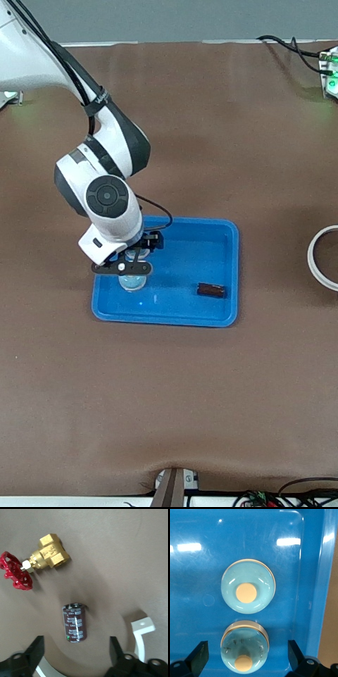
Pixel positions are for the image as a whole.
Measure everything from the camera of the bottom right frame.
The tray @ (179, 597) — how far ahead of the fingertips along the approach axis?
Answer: 18 millimetres
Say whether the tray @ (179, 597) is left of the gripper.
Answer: yep
